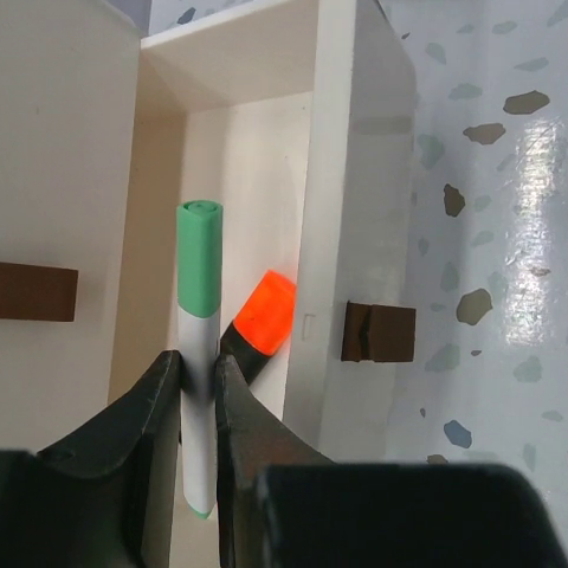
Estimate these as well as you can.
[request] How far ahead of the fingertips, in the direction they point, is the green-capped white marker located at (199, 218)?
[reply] 1.0 cm
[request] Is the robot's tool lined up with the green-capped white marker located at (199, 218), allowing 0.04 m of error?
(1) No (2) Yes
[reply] (1)
